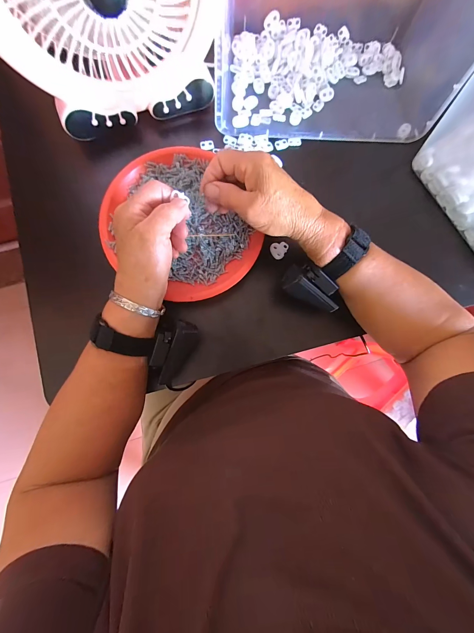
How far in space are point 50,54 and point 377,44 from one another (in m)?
0.43

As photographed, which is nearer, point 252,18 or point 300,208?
point 300,208

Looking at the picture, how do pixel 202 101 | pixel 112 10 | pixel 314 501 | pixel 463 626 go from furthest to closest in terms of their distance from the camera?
1. pixel 202 101
2. pixel 112 10
3. pixel 314 501
4. pixel 463 626

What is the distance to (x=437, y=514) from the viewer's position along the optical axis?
6.13 inches

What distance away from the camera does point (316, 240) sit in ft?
0.92

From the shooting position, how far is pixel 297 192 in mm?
266

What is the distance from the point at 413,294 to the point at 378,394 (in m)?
0.52

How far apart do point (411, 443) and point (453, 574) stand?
89mm

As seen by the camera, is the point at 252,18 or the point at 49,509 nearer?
the point at 49,509

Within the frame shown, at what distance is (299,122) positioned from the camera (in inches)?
14.89

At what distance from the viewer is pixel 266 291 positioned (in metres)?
0.35

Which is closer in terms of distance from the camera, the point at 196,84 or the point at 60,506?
the point at 60,506

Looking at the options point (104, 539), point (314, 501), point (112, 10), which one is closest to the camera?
point (314, 501)

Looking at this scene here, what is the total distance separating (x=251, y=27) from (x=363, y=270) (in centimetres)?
38.2

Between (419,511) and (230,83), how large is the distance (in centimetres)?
50.6

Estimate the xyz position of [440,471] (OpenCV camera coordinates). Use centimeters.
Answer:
(13.4, 10.2, 17.6)

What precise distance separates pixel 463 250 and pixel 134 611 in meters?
0.52

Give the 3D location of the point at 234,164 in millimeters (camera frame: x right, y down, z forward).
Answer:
(-2, -152, 269)

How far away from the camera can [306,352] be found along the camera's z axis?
3.340 feet

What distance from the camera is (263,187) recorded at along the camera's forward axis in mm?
258

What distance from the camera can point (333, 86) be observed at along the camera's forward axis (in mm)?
395

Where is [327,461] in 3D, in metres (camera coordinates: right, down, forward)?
(0.069, 0.110, 0.204)

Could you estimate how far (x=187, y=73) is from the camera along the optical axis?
336 millimetres
